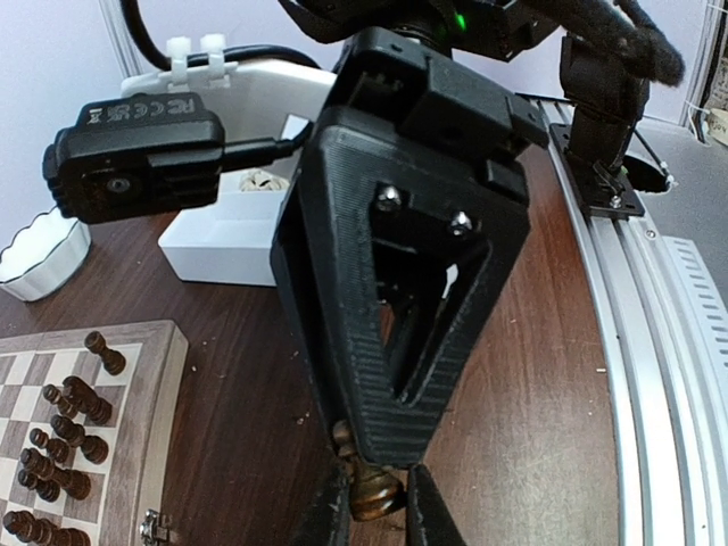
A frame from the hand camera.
Which is at a greater distance from the camera, the surface at (x=346, y=497) or the surface at (x=171, y=22)?
Answer:
The surface at (x=171, y=22).
Which is at a greater distance from the camera, the surface at (x=79, y=465) or the surface at (x=400, y=503)?
Answer:
The surface at (x=79, y=465).
Which is at a greater distance from the camera, the surface at (x=396, y=87) or the surface at (x=544, y=451)?
Answer:
The surface at (x=544, y=451).
